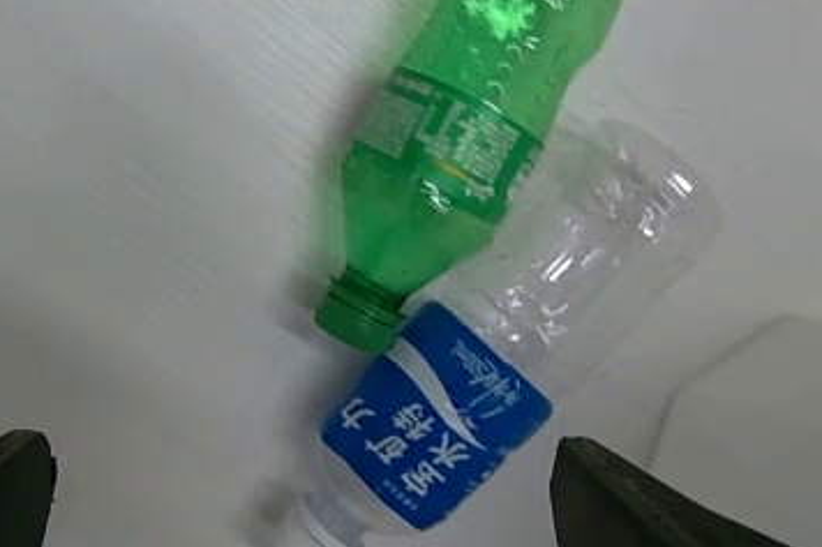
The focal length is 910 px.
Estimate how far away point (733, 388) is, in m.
0.383
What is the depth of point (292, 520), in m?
0.359
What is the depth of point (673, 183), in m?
0.320
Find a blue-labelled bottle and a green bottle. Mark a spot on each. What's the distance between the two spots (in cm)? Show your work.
Blue-labelled bottle: pixel (615, 218), depth: about 32.6 cm
Green bottle: pixel (446, 146), depth: about 30.1 cm
Difference across the image: about 6.7 cm
Depth difference = 32.6 - 30.1 = 2.5 cm
Total distance = sqrt(difference across the image^2 + depth difference^2) = sqrt(6.7^2 + 2.5^2) = 7.2 cm
